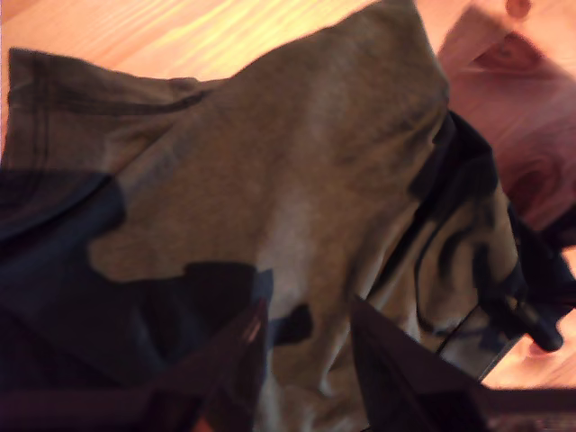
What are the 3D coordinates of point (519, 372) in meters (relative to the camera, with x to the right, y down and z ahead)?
(0.136, 0.091, 0.250)

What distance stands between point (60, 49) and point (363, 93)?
144 millimetres

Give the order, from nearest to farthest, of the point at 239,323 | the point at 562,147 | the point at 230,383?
the point at 230,383
the point at 239,323
the point at 562,147

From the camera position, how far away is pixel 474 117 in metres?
0.228

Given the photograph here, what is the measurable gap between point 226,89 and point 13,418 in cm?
17.2

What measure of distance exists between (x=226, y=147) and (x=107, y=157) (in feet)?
0.183

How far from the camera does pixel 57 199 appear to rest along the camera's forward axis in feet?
0.616

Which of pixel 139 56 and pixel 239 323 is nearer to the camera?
pixel 239 323

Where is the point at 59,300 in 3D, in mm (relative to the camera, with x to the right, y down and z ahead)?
(-113, 36, 195)

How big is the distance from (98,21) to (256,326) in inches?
6.50

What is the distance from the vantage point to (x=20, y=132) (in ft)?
0.607

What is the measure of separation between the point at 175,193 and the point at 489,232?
6.31 inches

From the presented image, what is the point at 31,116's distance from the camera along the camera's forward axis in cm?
18.5

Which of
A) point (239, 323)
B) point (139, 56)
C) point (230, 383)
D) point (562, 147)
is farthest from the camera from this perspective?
point (562, 147)

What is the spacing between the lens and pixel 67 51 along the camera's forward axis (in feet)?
0.615

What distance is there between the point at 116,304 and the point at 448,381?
16.8cm

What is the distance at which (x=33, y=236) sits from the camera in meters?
0.189

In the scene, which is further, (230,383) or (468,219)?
(468,219)

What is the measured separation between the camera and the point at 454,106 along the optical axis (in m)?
0.226

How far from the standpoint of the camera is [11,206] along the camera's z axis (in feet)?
0.608

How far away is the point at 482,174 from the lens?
208 mm

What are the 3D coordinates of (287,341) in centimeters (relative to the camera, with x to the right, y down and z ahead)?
(-0.6, 6.3, 21.6)
